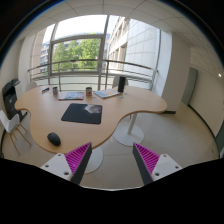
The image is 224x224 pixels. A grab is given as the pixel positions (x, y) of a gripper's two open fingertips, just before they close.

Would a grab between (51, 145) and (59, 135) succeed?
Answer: Yes

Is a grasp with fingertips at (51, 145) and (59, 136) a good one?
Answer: Yes

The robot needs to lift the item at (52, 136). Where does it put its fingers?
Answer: [[49, 144], [59, 135]]

